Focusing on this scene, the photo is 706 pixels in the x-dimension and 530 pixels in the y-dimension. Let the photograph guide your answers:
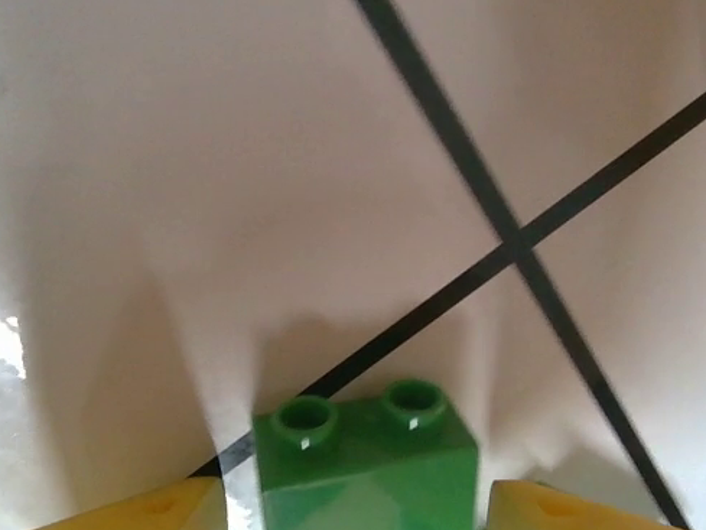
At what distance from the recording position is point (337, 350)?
86 millimetres

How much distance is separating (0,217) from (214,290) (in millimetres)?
27

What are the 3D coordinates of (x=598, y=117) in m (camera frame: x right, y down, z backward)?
(0.034, -0.021, -0.081)

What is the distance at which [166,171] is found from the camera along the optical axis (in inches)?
2.77

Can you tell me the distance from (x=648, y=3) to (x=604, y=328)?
0.05m

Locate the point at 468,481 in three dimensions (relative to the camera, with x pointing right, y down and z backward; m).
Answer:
(0.017, 0.031, -0.081)

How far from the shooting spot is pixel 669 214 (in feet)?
0.30

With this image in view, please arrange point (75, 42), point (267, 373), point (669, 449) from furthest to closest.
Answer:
1. point (669, 449)
2. point (267, 373)
3. point (75, 42)

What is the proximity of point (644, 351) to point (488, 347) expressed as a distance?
0.03m

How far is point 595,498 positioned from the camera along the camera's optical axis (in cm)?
11.3

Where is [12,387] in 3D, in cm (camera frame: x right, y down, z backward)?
(-4.6, 1.7, -7.6)

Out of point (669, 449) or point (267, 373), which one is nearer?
point (267, 373)

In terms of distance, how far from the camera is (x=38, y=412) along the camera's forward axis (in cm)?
7.8

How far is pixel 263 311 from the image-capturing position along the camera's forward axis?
8.0 centimetres

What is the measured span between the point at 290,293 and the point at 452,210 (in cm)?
2.6

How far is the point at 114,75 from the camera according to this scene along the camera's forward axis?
65 millimetres

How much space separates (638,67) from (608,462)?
73mm

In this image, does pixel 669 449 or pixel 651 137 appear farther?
pixel 669 449

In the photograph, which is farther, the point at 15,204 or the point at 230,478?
the point at 230,478

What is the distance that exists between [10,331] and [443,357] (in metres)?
0.06

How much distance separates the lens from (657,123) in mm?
84

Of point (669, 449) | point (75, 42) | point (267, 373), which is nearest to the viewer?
point (75, 42)

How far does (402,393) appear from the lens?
0.289 feet
